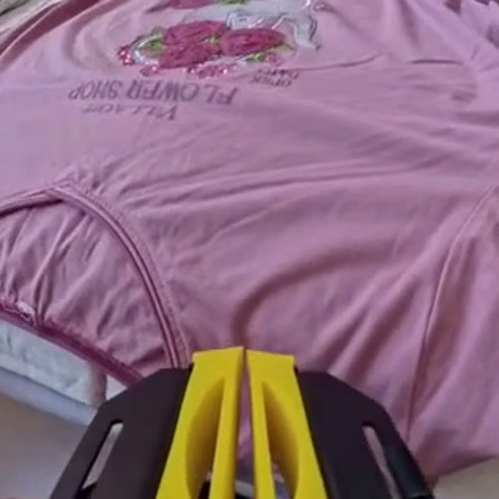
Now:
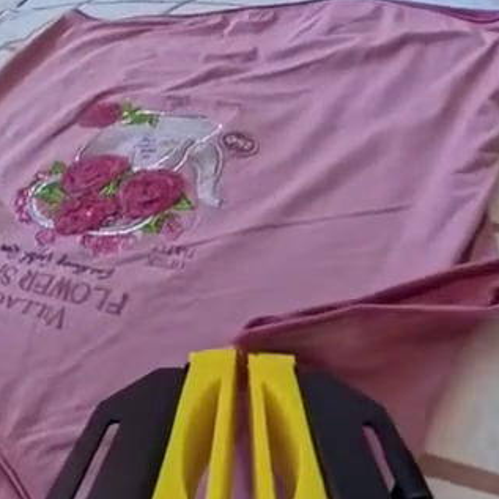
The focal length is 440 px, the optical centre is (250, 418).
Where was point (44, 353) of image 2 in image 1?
[157, 134]
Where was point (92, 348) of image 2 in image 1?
[204, 126]
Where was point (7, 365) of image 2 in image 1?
[118, 146]
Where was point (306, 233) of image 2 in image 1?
[395, 63]
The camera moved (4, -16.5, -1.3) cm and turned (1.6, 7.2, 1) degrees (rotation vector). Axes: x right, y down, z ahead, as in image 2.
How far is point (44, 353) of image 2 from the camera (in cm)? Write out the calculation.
In image 1: (157, 134)
Lens distortion: too large to triangulate
Depth by eye ≈ 31.0 cm
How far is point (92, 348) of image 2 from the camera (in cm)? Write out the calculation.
In image 1: (204, 126)
Lens distortion: too large to triangulate
Depth by eye ≈ 31.0 cm
